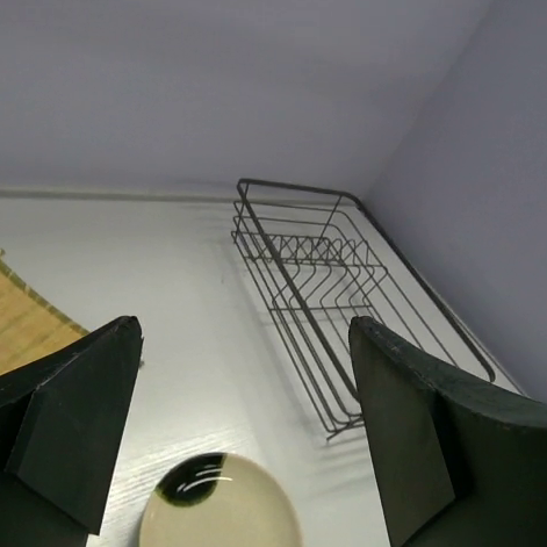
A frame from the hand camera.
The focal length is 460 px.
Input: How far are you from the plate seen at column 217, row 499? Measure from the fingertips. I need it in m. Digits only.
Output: 0.355
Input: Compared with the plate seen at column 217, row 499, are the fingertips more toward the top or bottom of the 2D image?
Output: top
